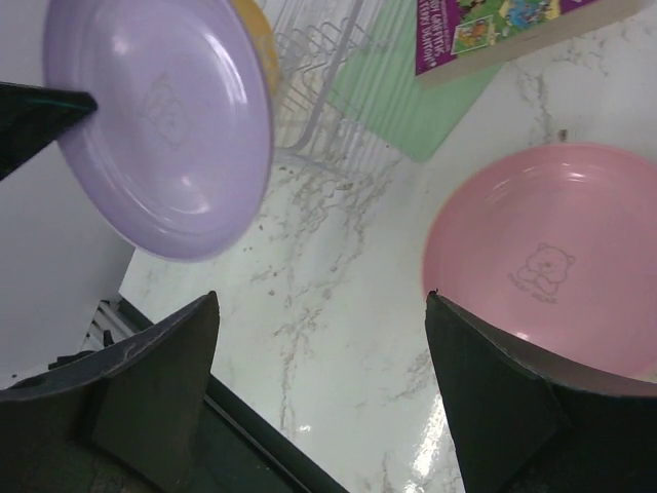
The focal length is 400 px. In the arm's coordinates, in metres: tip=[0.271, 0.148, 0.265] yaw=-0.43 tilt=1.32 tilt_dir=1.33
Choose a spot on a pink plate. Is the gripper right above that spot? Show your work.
Pink plate: at (541, 245)
Spot straight below the gripper: (504, 362)
Gap right in the picture ≈ 0.048 m
Gap up in the picture ≈ 0.092 m
Picture right, in the arm's axes = (cos(yaw), sin(yaw)) = (cos(-0.43), sin(-0.43)) = (0.909, -0.417)
Picture up, in the arm's axes = (-sin(yaw), cos(yaw)) = (0.417, 0.909)
Move = gap right · picture right + gap up · picture up = 0.048 · (0.909, -0.417) + 0.092 · (0.417, 0.909) = (0.082, 0.064) m
Target = tip + move = (0.271, 0.148) + (0.082, 0.064) = (0.353, 0.212) m
Length of the move = √(0.082² + 0.064²) = 0.104 m
Lined up (within 0.02 m)? 0.104 ≥ 0.02, so no
